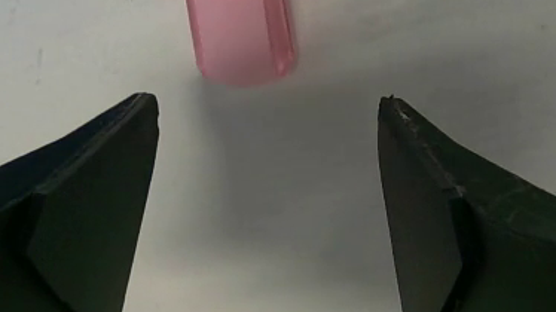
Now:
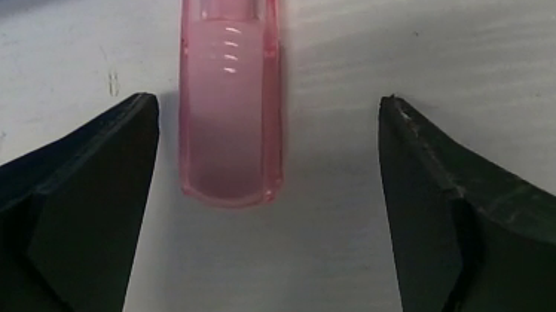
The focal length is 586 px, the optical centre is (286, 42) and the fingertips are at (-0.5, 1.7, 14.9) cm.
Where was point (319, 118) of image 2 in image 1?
out of view
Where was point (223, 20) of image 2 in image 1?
out of view
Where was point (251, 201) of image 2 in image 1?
[267, 78]
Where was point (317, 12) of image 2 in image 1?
out of view
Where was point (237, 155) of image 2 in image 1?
[245, 36]
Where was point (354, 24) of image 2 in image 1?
out of view
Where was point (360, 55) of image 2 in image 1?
out of view
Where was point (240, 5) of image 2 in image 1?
out of view
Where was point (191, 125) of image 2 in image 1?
[198, 13]
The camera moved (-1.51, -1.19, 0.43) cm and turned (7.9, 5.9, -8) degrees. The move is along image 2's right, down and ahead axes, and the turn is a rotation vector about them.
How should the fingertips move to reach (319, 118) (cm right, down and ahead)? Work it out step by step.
Same point in image 1: out of view, so can't triangulate
Depth ≈ 15.6 cm
Right of the camera = (x − centre x) × depth / focal length = (319 − 286) × 15.6 / 586 = 0.9 cm
Down from the camera = (y − centre y) × depth / focal length = (118 − 42) × 15.6 / 586 = 2.0 cm
From the fingertips = (right, down, depth) − fingertips = (0.9, 2.0, 15.6) − (-0.5, 1.7, 14.9) = (1.4, 0.3, 0.7) cm
Between the fingers? yes
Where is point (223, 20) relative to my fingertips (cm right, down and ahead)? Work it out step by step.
Same point in image 1: out of view, so can't triangulate
Depth ≈ 14.4 cm
Right of the camera = (x − centre x) × depth / focal length = (223 − 286) × 14.4 / 586 = -1.5 cm
Down from the camera = (y − centre y) × depth / focal length = (20 − 42) × 14.4 / 586 = -0.5 cm
From the fingertips = (right, down, depth) − fingertips = (-1.5, -0.5, 14.4) − (-0.5, 1.7, 14.9) = (-1.0, -2.2, -0.5) cm
Between the fingers? no
